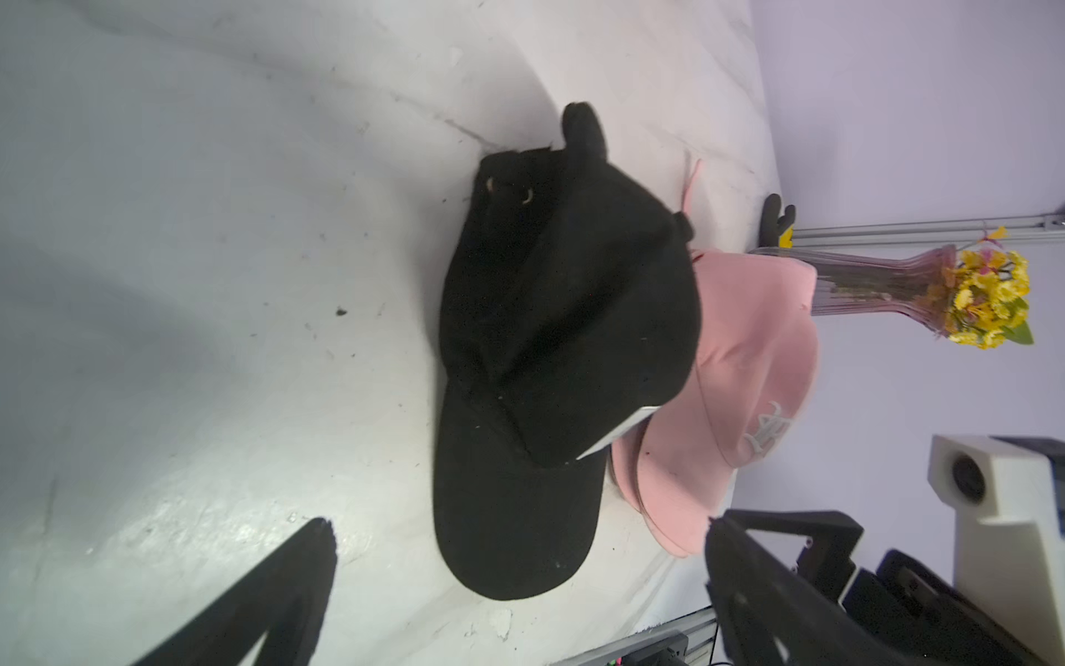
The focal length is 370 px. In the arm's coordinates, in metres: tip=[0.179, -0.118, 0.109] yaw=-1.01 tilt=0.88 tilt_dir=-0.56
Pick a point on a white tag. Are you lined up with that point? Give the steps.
White tag: at (641, 412)
Spot straight below the gripper: (358, 434)
Gap right in the picture ~ 0.101 m
Gap up in the picture ~ 0.001 m
Picture right, in the arm's axes = (cos(yaw), sin(yaw)) = (cos(-1.01), sin(-1.01)) = (0.532, -0.847)
Picture up, in the arm's axes = (-sin(yaw), cos(yaw)) = (0.847, 0.532)
Move = gap right * picture right + gap up * picture up = 0.101 * (0.532, -0.847) + 0.001 * (0.847, 0.532) = (0.055, -0.085) m
Goal = tip + move = (0.179, -0.118) + (0.055, -0.085) = (0.234, -0.203) m
Length of the move = sqrt(0.055**2 + (-0.085)**2) = 0.101 m
Lined up (within 0.02 m)? 0.101 >= 0.02, so no
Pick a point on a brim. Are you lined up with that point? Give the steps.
Brim: at (516, 514)
Spot straight below the gripper: (358, 434)
Gap right in the picture ~ 0.087 m
Gap up in the picture ~ -0.072 m
Picture right, in the arm's axes = (cos(yaw), sin(yaw)) = (cos(-1.01), sin(-1.01)) = (0.532, -0.847)
Picture up, in the arm's axes = (-sin(yaw), cos(yaw)) = (0.847, 0.532)
Move = gap right * picture right + gap up * picture up = 0.087 * (0.532, -0.847) + (-0.072) * (0.847, 0.532) = (-0.015, -0.112) m
Goal = tip + move = (0.179, -0.118) + (-0.015, -0.112) = (0.164, -0.230) m
Length of the move = sqrt((-0.015)**2 + (-0.112)**2) = 0.113 m
Lined up (within 0.02 m)? 0.113 >= 0.02, so no
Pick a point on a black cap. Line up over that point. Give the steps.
Black cap: at (571, 303)
Spot straight below the gripper: (358, 434)
Gap right in the picture ~ 0.058 m
Gap up in the picture ~ 0.052 m
Picture right, in the arm's axes = (cos(yaw), sin(yaw)) = (cos(-1.01), sin(-1.01)) = (0.532, -0.847)
Picture up, in the arm's axes = (-sin(yaw), cos(yaw)) = (0.847, 0.532)
Move = gap right * picture right + gap up * picture up = 0.058 * (0.532, -0.847) + 0.052 * (0.847, 0.532) = (0.075, -0.021) m
Goal = tip + move = (0.179, -0.118) + (0.075, -0.021) = (0.254, -0.139) m
Length of the move = sqrt(0.075**2 + (-0.021)**2) = 0.078 m
Lined up to begin with (within 0.02 m)? 0.078 >= 0.02, so no
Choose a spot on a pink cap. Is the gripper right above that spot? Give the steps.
Pink cap: at (723, 424)
Spot straight below the gripper: (358, 434)
Gap right in the picture ~ 0.254 m
Gap up in the picture ~ -0.049 m (as if seen from straight overhead; perspective puts the point's pixel above the landing spot)
Picture right, in the arm's axes = (cos(yaw), sin(yaw)) = (cos(-1.01), sin(-1.01)) = (0.532, -0.847)
Picture up, in the arm's axes = (-sin(yaw), cos(yaw)) = (0.847, 0.532)
Move = gap right * picture right + gap up * picture up = 0.254 * (0.532, -0.847) + (-0.049) * (0.847, 0.532) = (0.094, -0.241) m
Goal = tip + move = (0.179, -0.118) + (0.094, -0.241) = (0.273, -0.359) m
Length of the move = sqrt(0.094**2 + (-0.241)**2) = 0.259 m
Lined up (within 0.02 m)? 0.259 >= 0.02, so no
